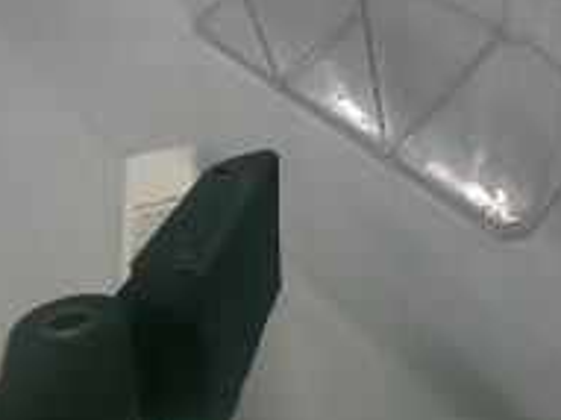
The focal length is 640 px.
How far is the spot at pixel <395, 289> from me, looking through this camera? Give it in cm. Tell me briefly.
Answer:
15.8 cm.
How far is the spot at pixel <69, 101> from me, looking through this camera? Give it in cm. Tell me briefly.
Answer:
20.8 cm.
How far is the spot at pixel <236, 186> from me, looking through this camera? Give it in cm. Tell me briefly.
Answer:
8.9 cm.
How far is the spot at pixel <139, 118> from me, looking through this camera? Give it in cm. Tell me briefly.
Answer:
19.9 cm.
